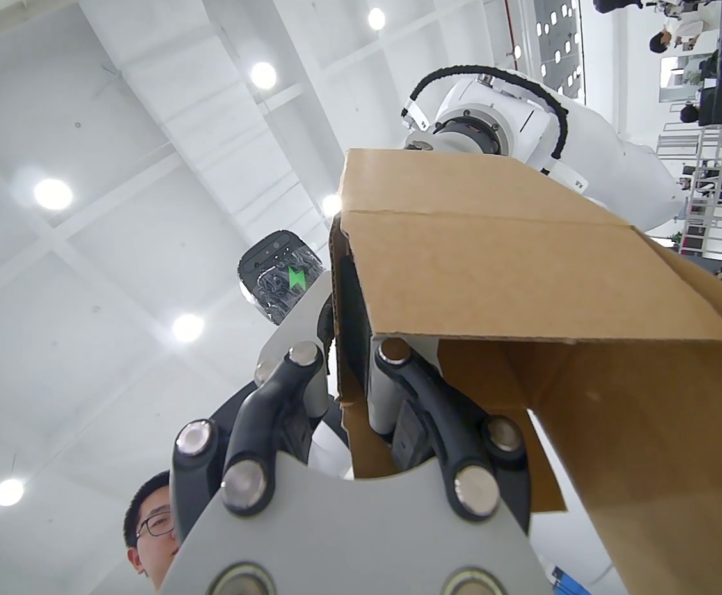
the surface at column 174, row 142 z distance from camera (m) = 2.9
farther object (the surface at column 477, row 431 | the surface at column 538, row 23) = surface at column 538, row 23
camera depth of the surface at column 123, row 247 (m) = 3.2
distance from camera to the surface at column 214, row 157 (m) = 3.0
the surface at column 676, row 71 distance to camera (m) = 4.1
measured depth of the surface at column 87, row 123 (m) = 2.8
